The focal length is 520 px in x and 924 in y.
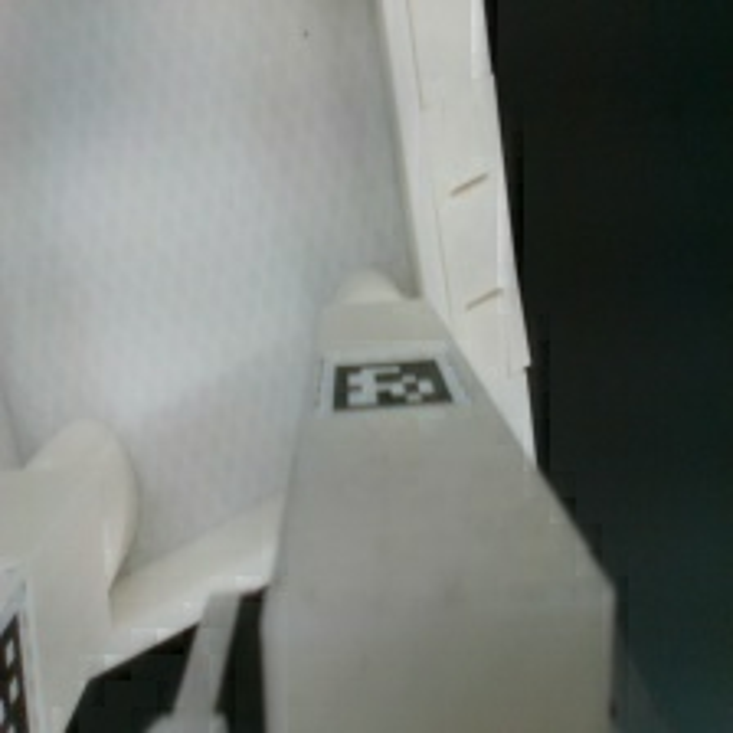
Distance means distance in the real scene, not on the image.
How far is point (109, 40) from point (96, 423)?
0.231 feet

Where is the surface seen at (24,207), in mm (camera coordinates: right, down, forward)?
(-111, -28, 166)

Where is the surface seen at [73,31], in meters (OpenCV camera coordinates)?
(-0.092, -0.058, 0.161)

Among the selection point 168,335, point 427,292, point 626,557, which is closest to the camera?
point 427,292

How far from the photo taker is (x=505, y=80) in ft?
0.568

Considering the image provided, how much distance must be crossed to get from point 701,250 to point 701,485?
51 millimetres

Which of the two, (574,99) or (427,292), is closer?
(427,292)

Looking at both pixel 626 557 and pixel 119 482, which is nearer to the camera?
pixel 119 482

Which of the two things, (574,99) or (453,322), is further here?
(574,99)

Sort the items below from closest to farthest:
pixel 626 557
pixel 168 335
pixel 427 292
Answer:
pixel 427 292, pixel 168 335, pixel 626 557

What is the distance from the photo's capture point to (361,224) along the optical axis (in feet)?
0.570

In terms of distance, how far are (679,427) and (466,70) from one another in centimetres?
11.6

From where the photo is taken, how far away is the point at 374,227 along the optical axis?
0.572ft

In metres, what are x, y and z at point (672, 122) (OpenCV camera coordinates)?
(0.104, -0.046, 0.179)

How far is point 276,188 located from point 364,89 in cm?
3.4

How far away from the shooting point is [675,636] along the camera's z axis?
0.203 metres

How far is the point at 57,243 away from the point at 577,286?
0.176 meters

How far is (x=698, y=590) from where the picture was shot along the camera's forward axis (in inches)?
7.94

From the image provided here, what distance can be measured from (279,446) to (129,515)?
0.050 m

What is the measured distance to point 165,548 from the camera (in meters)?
0.183

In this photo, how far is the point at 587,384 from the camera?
188 mm

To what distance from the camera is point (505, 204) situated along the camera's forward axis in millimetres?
151

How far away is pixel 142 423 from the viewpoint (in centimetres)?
17.7
